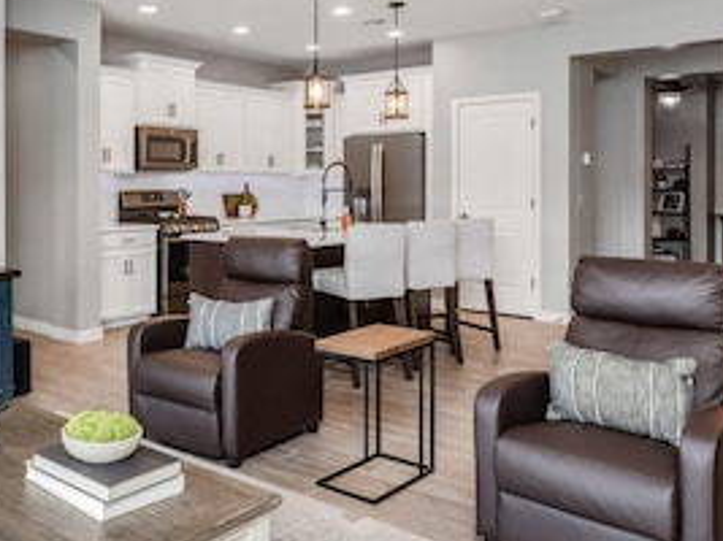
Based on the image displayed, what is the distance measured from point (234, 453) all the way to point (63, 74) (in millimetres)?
3807

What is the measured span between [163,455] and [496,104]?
6362 millimetres

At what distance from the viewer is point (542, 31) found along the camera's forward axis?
24.6ft

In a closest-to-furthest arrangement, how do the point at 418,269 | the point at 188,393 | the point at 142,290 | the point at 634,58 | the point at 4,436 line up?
the point at 4,436 → the point at 188,393 → the point at 418,269 → the point at 142,290 → the point at 634,58

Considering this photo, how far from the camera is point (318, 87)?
5451 millimetres

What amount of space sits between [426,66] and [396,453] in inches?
222

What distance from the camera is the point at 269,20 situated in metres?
6.87

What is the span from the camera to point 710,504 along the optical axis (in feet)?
8.31

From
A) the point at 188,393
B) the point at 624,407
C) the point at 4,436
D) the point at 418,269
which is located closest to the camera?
the point at 4,436

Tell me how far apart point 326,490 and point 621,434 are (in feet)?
3.94

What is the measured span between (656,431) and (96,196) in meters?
4.59

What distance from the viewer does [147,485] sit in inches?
75.4

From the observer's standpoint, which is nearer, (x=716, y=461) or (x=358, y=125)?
(x=716, y=461)

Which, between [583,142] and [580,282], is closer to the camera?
[580,282]

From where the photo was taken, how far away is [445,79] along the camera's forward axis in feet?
26.3

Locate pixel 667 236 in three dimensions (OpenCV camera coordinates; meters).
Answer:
(3.40, -0.44, 9.98)

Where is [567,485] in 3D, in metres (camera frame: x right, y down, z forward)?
(0.61, 0.67, 2.71)

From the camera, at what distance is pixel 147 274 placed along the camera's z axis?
705 centimetres

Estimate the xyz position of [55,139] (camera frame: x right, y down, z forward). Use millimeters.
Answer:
(-2520, -1079, 6014)

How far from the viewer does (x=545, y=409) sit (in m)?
3.12

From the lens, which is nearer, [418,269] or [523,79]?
[418,269]

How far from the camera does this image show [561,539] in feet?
9.07

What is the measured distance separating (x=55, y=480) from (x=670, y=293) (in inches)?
91.8
